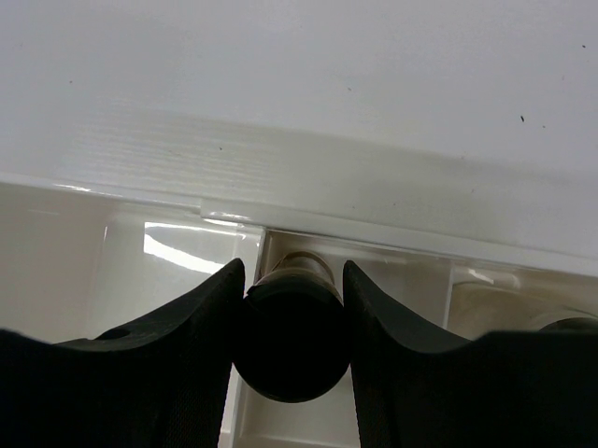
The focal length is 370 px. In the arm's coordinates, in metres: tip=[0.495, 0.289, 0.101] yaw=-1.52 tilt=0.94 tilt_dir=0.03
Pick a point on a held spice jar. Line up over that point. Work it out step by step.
Held spice jar: at (291, 355)
Going straight down, the gripper lands at: (292, 268)
Offset right in the image ~ 0.001 m
Offset up in the image ~ -0.025 m
Image right, in the arm's axes = (cos(yaw), sin(yaw)) = (cos(-1.52), sin(-1.52)) = (0.051, -0.999)
Image up, in the arm's axes = (-sin(yaw), cos(yaw)) = (0.999, 0.051)
Move = offset right * image right + offset up * image up = 0.001 * (0.051, -0.999) + (-0.025) * (0.999, 0.051) = (-0.025, -0.002) m
Goal = tip + move = (0.495, 0.289) + (-0.025, -0.002) = (0.470, 0.287) m
Distance to move = sqrt((-0.025)**2 + (-0.002)**2) = 0.025 m
Lined up before the move (within 0.02 m)? 0.025 >= 0.02, so no
